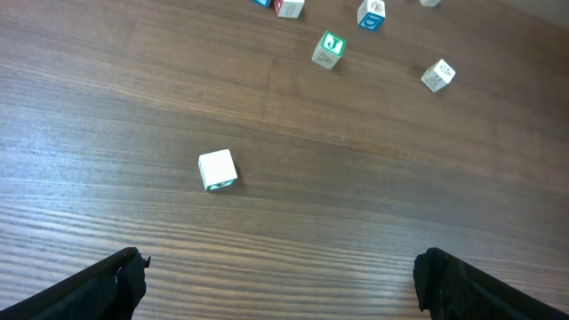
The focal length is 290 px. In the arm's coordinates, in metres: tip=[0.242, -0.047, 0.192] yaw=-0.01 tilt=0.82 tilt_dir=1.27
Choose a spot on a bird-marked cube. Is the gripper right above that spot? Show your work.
Bird-marked cube: at (437, 76)
Where the gripper would land: (221, 257)
Error right in the picture: about 0.289 m
Error up in the picture: about 0.255 m
Picture right, in the arm's axes = (cos(yaw), sin(yaw)) = (cos(-0.01), sin(-0.01)) = (1.000, -0.010)
Picture up, in the arm's axes = (-sin(yaw), cos(yaw)) = (0.010, 1.000)
Move = error right * picture right + error up * picture up = 0.289 * (1.000, -0.010) + 0.255 * (0.010, 1.000) = (0.292, 0.252) m
Target = tip + move = (0.242, -0.047) + (0.292, 0.252) = (0.534, 0.205) m
Distance to move = sqrt(0.292^2 + 0.252^2) = 0.386 m
Lined up (within 0.02 m)? 0.386 >= 0.02, so no
